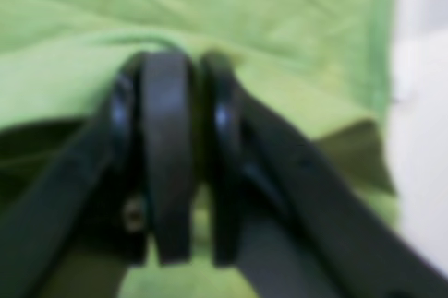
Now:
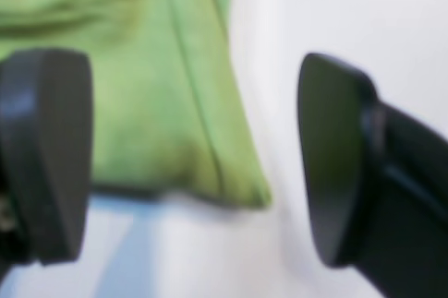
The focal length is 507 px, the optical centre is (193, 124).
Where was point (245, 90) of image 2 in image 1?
hidden
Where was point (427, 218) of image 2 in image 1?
on the gripper
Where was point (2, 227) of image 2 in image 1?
on the gripper
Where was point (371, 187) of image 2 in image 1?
on the gripper
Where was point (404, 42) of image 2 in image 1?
out of view
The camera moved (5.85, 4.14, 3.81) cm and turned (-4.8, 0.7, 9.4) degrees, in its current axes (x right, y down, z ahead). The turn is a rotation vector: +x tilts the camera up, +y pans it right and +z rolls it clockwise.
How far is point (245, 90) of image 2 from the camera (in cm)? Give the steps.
In image 1: hidden, so can't triangulate
Depth by eye ≈ 18.1 cm
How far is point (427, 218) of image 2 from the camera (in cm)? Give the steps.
In image 1: it moves with the camera, so can't triangulate
Depth by eye ≈ 7.3 cm
